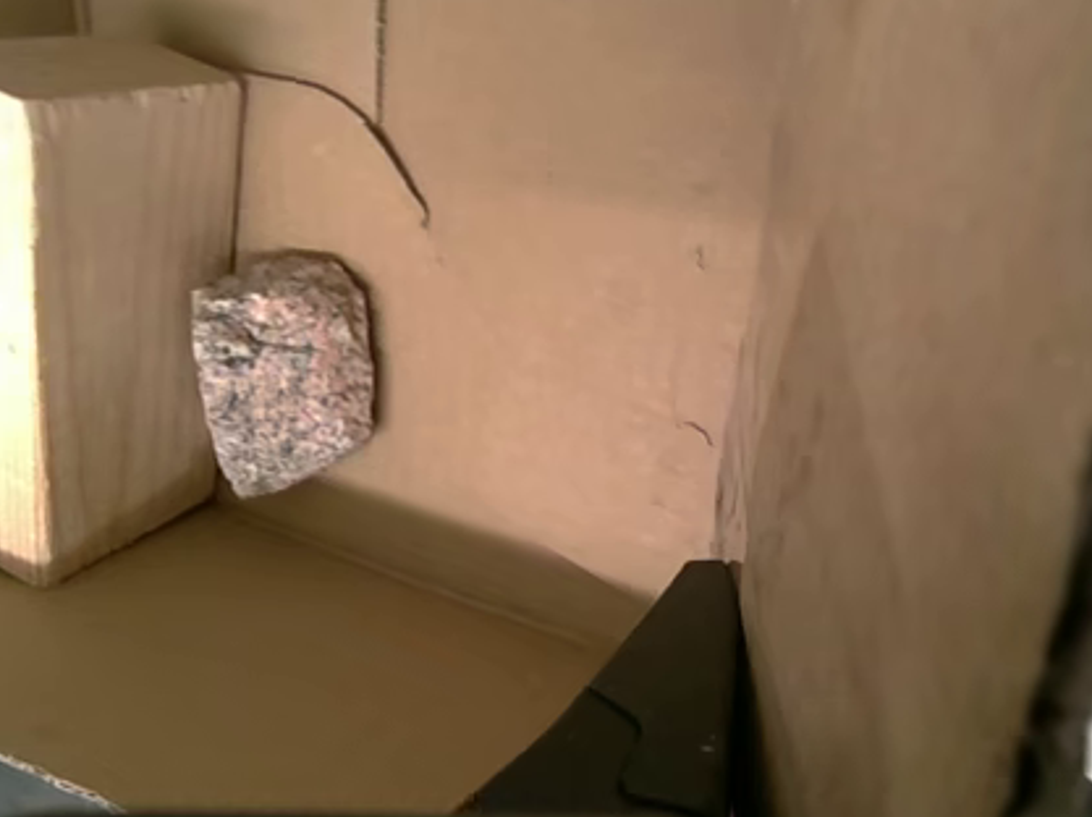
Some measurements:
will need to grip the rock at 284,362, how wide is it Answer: Just about 3.9 cm.
